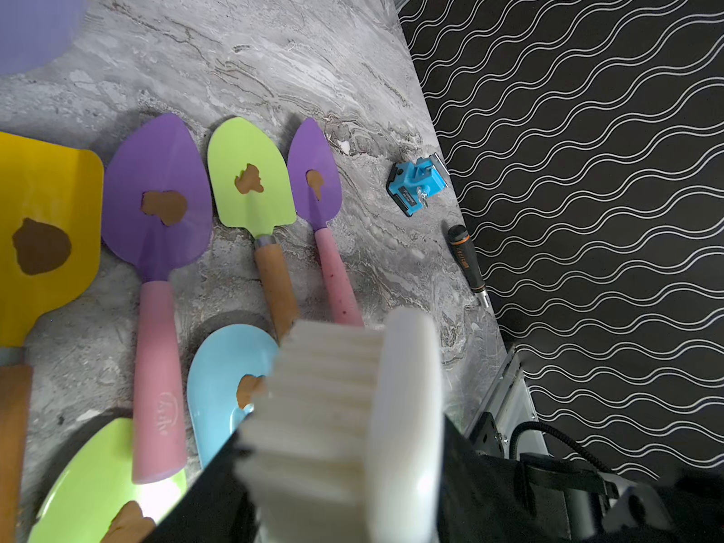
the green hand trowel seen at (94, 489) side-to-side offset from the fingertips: left 13.2cm
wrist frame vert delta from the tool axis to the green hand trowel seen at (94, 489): down 8.4cm
